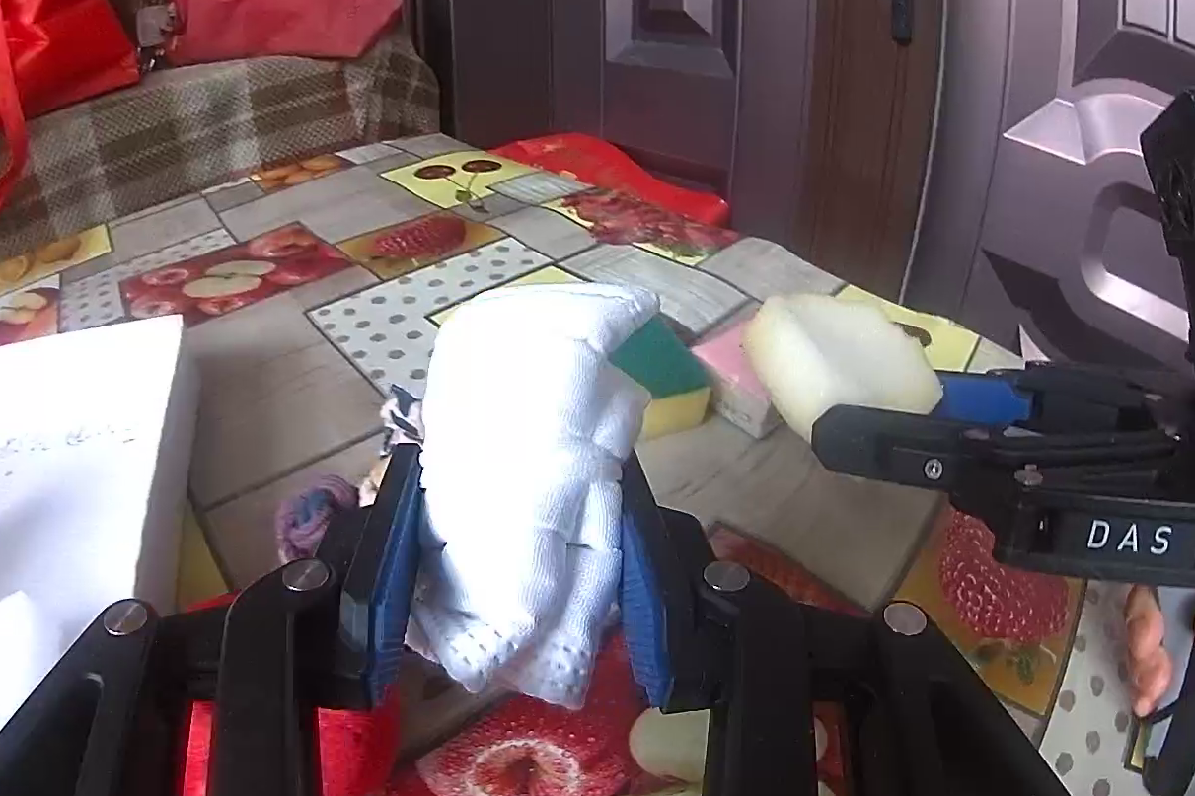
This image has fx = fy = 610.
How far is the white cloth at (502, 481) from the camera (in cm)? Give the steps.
True size: about 3.3 cm
Edges: (423, 469), (620, 500)
Size in pixels = sqrt((620 - 423)^2 + (500 - 469)^2) = 199 px
Distance from the camera = focal length * true size / size in pixels = 610 * 3.3 / 199 = 10.1 cm
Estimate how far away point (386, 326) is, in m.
0.340
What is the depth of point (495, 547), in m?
0.087
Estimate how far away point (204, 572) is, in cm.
19.0
